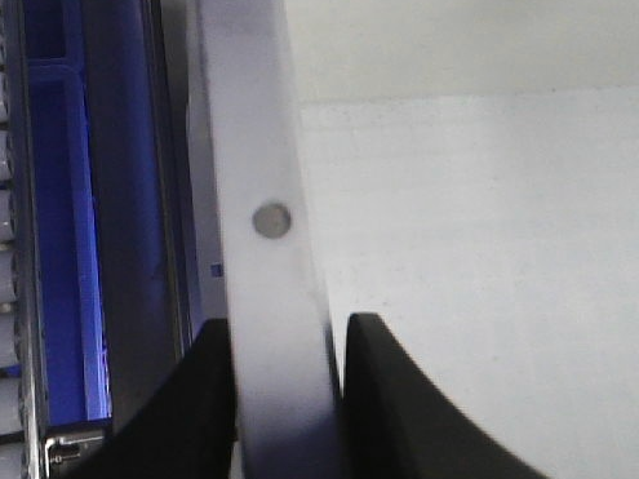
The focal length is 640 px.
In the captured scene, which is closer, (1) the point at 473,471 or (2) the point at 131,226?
(1) the point at 473,471

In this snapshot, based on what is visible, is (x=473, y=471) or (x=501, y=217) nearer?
(x=473, y=471)

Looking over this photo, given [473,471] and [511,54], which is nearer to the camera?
[473,471]

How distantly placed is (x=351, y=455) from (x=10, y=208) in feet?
0.991

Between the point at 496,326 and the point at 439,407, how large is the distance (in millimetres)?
256

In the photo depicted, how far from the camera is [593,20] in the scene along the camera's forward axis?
0.289 metres

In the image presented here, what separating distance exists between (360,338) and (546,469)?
254 millimetres

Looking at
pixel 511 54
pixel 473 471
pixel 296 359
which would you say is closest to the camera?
pixel 473 471

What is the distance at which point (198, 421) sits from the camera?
0.082 metres

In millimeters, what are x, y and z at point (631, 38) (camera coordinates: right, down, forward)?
(151, -98, 313)

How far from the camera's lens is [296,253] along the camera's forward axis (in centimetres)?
9.4

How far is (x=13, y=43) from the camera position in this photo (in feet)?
1.176

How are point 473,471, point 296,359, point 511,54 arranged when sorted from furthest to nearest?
point 511,54
point 296,359
point 473,471

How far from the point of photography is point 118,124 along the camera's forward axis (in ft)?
1.160

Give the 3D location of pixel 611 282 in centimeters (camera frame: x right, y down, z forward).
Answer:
(15.3, 2.2, 34.8)

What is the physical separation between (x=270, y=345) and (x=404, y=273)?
0.779 ft

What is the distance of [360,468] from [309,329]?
2.4 centimetres

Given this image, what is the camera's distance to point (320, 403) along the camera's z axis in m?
0.094

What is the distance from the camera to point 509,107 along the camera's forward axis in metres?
0.353

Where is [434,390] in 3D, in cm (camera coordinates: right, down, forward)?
(1.6, 2.1, 9.0)

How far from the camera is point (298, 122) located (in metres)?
0.098

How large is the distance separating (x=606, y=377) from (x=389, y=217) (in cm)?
13.5

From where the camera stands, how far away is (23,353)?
0.336 m
